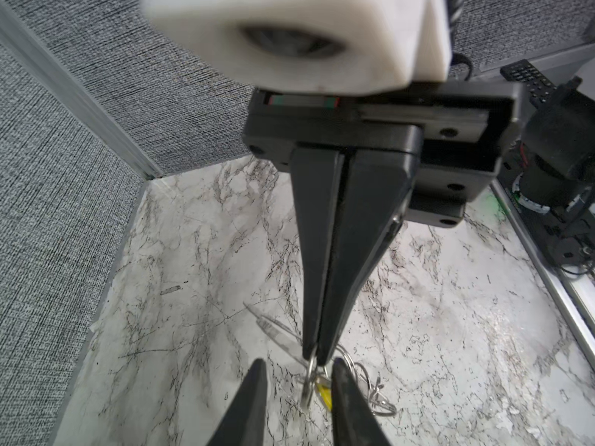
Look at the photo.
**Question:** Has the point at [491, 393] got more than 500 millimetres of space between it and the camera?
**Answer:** nope

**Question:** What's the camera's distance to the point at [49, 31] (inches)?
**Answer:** 17.8

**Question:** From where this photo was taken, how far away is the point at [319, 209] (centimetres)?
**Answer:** 9.4

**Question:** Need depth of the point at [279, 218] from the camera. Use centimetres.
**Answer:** 47.6

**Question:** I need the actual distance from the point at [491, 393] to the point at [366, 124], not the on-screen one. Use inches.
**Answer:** 13.1

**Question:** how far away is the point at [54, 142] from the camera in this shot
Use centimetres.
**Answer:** 49.5

